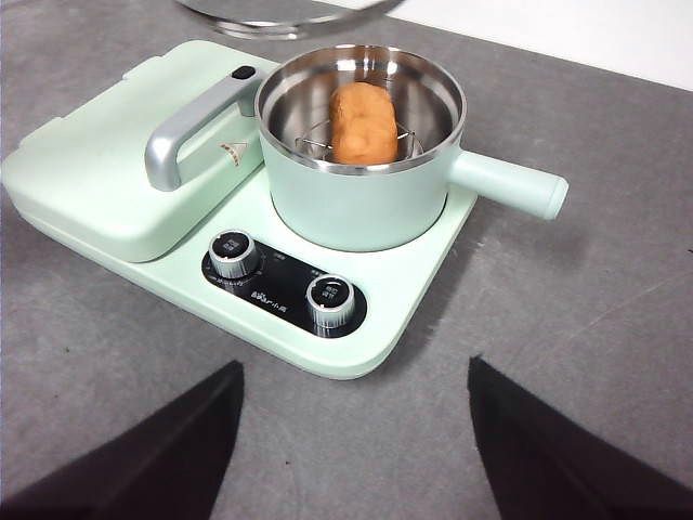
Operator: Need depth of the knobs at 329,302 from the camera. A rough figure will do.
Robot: 13 in
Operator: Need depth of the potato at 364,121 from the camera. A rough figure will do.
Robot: 14 in
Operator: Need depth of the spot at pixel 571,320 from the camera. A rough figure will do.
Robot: 16 in
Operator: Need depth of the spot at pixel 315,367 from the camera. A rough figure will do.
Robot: 13 in
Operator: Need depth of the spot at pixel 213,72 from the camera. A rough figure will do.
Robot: 19 in
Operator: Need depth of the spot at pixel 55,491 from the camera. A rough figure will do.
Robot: 3 in
